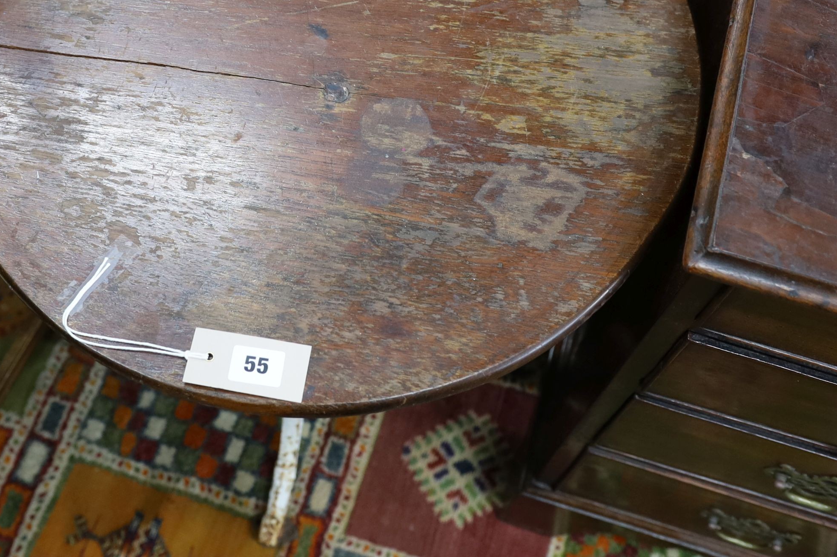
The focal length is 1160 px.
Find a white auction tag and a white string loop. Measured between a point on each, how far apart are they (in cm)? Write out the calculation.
White auction tag: at (249, 365), depth ~ 69.2 cm
White string loop: at (110, 339), depth ~ 70.2 cm
Difference across the image ~ 8.6 cm
Depth difference = 70.2 - 69.2 = 1.0 cm
Total distance = sqrt(difference across the image**2 + depth difference**2) = sqrt(8.6**2 + 1.0**2) = 8.7 cm
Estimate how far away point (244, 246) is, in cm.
73.1
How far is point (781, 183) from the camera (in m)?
0.630
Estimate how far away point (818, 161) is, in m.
0.637
